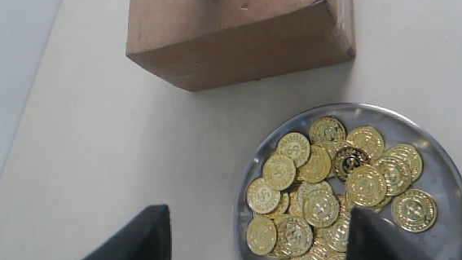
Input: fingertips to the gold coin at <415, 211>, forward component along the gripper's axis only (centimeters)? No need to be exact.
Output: 18 centimeters.
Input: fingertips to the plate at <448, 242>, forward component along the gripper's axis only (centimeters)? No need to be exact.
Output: 16 centimeters.
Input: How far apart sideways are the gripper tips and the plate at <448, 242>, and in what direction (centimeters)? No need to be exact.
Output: Right by 14 centimeters.
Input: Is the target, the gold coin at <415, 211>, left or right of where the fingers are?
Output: Right.
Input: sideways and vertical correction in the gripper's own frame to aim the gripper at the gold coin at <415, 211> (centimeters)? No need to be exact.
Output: Right by 12 centimeters; down by 10 centimeters.
